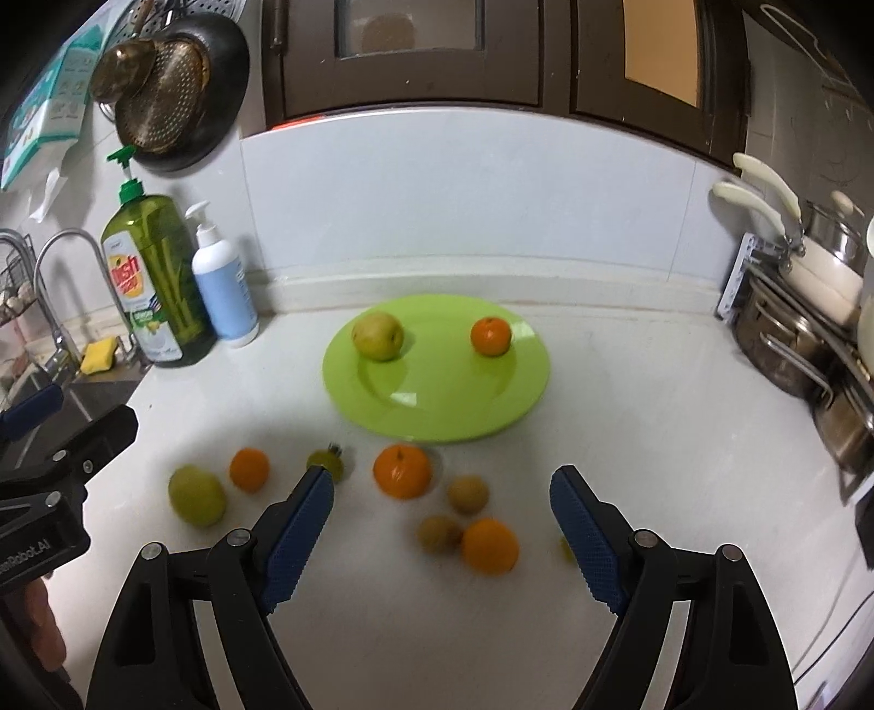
In a pixel editor, which arrow, left or right, would you hold to drag a marker placed on the small orange fruit located at x=490, y=333 over to the yellow-green fruit located at x=195, y=491?
left
Which direction, left or right, would you tug the yellow-green fruit located at x=195, y=491 to get it nearer the middle of the image?
right
